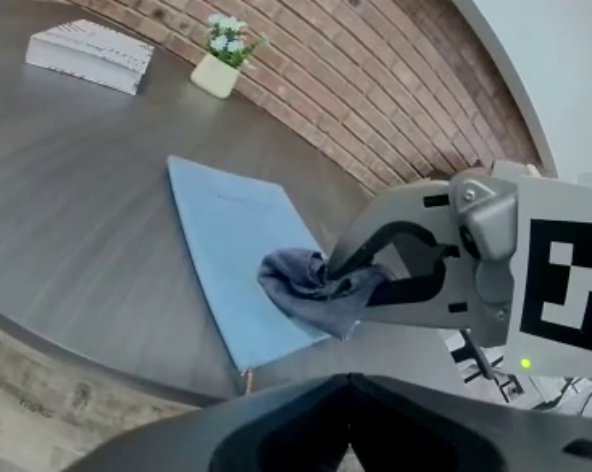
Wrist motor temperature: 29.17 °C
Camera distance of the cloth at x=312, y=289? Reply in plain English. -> Looks like 16.6 cm.
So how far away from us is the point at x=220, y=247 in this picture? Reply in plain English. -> It's 19.2 cm away.
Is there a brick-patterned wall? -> Yes, a brick-patterned wall runs behind the table.
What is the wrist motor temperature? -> 29.17 °C
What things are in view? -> A blue notebook or folder, a dark cloth, a potted plant with pale flowers, a white box-like block and robot grippers are in view.
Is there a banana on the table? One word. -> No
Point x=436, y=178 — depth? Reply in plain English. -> It's 78.3 cm away.
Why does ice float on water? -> Ice floats because it is less dense than liquid water.
